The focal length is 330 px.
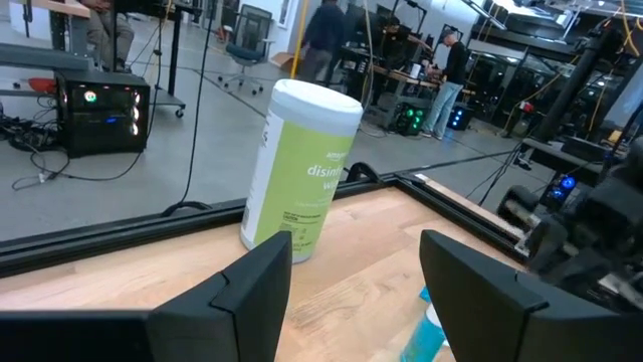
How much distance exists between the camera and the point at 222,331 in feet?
0.173

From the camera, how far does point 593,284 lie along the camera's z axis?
1.126ft

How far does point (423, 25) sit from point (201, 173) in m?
4.399

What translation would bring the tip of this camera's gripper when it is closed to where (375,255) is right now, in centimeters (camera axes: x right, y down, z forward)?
(6.9, 9.2, 39.5)

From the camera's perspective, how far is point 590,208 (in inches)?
13.80

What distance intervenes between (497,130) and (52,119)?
5.784 metres

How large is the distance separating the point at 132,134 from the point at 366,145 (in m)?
2.569

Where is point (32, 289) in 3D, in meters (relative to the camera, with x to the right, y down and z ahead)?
(-0.272, 0.098, 0.301)

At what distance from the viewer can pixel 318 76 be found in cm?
473.3

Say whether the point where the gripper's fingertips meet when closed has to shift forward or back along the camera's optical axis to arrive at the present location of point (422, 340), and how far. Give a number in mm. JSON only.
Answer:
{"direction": "forward", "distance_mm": 204}

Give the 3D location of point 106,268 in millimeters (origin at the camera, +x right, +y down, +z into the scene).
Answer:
(-231, 90, 343)

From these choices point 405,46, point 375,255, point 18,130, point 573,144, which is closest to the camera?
point 375,255

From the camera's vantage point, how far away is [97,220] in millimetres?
1626

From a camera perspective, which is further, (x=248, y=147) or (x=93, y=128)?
(x=248, y=147)

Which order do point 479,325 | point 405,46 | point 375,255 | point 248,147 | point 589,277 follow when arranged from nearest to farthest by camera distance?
1. point 479,325
2. point 589,277
3. point 375,255
4. point 248,147
5. point 405,46

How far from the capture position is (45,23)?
2227 millimetres

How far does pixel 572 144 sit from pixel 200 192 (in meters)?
1.926

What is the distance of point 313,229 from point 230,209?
13.6 centimetres

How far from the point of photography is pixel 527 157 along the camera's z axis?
1261 millimetres

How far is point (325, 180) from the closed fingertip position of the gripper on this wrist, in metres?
0.268

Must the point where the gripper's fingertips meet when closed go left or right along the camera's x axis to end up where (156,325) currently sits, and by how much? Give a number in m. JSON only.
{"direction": "left", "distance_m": 0.029}

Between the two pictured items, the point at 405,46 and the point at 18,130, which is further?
the point at 405,46

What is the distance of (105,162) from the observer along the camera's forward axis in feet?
6.954

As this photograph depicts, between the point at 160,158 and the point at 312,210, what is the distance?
232.3 centimetres

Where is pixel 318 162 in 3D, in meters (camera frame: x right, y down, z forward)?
(-0.006, -0.024, 0.361)

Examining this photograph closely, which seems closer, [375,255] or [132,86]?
[375,255]

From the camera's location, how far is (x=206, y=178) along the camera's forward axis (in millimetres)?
2270
